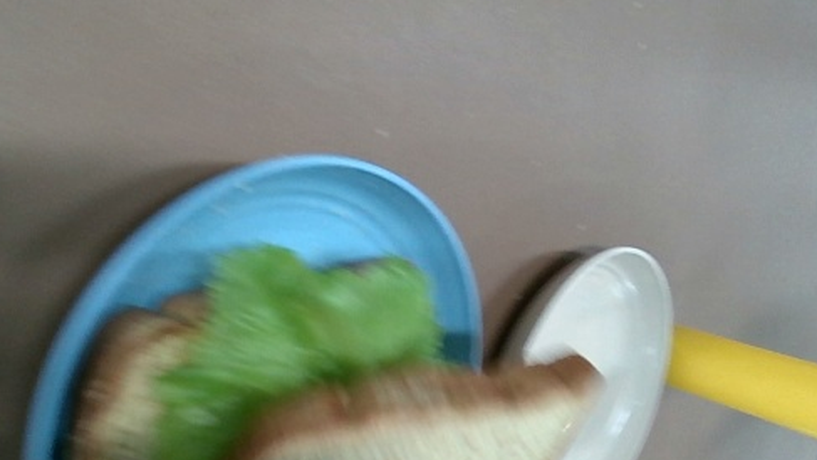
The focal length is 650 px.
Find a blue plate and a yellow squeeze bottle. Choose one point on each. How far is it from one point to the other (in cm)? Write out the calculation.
Blue plate: at (336, 210), depth ≈ 25.6 cm
Yellow squeeze bottle: at (816, 400), depth ≈ 42.9 cm
Gap in the image plane ≈ 33.1 cm
Depth gap = 42.9 - 25.6 = 17.3 cm
Straight-line distance = √(gap in the image plane² + depth gap²) = √(33.1² + 17.3²) = 37.3 cm
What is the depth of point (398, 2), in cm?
26.4
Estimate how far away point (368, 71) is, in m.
0.26
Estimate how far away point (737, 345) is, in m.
0.49
